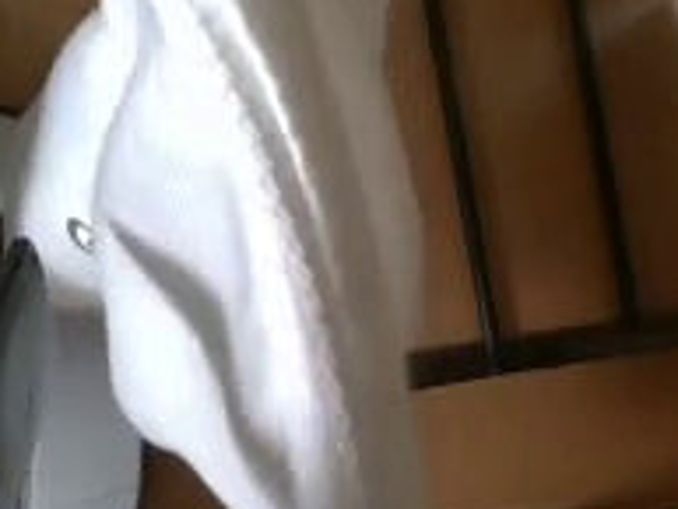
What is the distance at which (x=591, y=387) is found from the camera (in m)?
1.24

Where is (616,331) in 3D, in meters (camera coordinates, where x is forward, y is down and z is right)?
(1.238, 0.085, 0.305)

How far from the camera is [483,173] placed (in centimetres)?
124.8

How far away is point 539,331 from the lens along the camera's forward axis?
1.24 metres

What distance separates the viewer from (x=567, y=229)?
4.107ft

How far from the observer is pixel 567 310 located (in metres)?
1.24

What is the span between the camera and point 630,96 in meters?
1.27

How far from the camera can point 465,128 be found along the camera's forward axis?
4.105ft

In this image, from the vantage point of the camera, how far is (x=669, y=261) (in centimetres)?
126.1

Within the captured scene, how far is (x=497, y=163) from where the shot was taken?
125.1 cm
